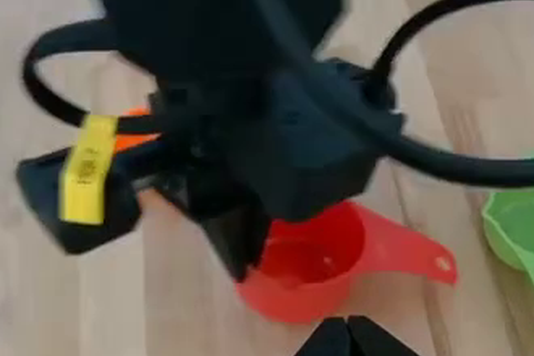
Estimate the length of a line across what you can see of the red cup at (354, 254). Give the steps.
True size ~ 11.5 cm
Endpoints: (237, 286), (423, 236)
Apparent size = sqrt((423 - 237)**2 + (286 - 236)**2) = 193 px
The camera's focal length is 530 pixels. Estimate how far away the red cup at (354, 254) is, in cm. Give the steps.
Depth = focal length * true size / apparent size = 530 * 11.5 / 193 = 31.6 cm
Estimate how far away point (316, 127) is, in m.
0.183
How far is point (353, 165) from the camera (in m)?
0.189
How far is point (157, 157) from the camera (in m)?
0.220
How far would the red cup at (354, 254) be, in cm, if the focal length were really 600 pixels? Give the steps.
Depth = focal length * true size / apparent size = 600 * 11.5 / 193 = 35.8 cm
